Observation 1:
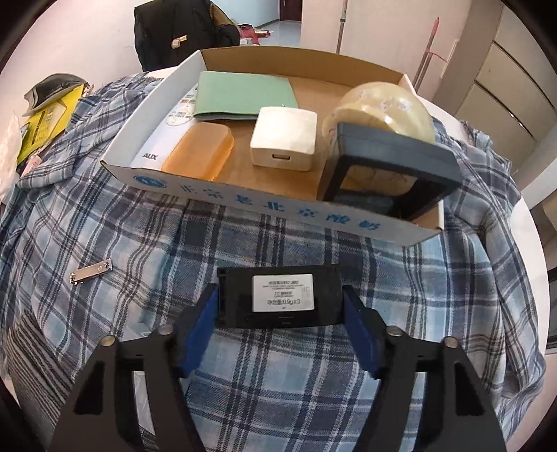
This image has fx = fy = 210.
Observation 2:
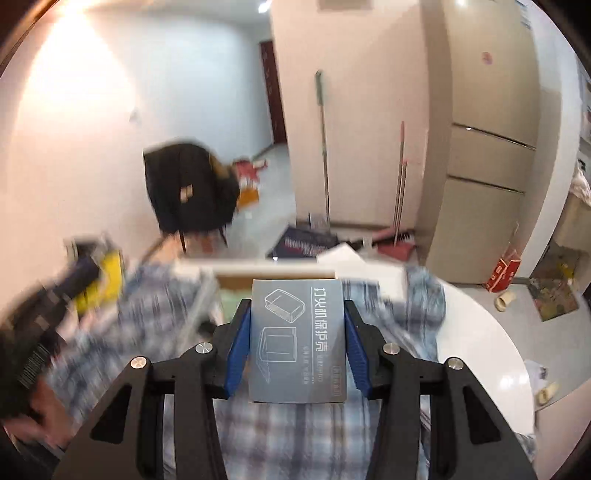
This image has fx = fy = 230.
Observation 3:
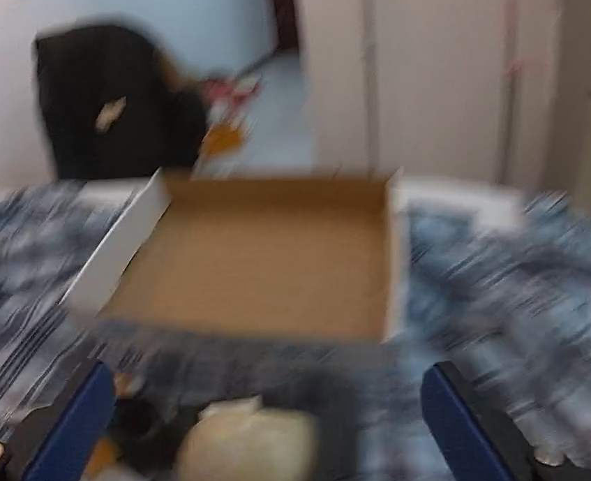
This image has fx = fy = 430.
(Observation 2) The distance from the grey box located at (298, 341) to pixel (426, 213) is 1.428 m.
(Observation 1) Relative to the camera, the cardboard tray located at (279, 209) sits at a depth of 0.122 m.
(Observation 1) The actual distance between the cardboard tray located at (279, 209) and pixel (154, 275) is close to 0.091 m.
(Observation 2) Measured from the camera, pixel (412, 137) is 1.191 m away.
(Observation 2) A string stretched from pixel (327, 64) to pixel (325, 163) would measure 0.676 m.
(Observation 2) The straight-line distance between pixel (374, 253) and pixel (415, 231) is 0.400 m.
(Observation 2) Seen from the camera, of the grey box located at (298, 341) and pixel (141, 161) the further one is pixel (141, 161).
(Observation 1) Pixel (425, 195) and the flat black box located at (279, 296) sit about 0.102 m from each other.
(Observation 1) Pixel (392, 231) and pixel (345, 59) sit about 0.185 m from each other.
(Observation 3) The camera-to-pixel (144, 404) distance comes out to 0.218 m.
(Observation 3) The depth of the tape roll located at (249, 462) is 0.156 m.
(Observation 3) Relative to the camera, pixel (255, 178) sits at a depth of 0.403 m.
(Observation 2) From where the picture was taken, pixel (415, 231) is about 1.537 m away.
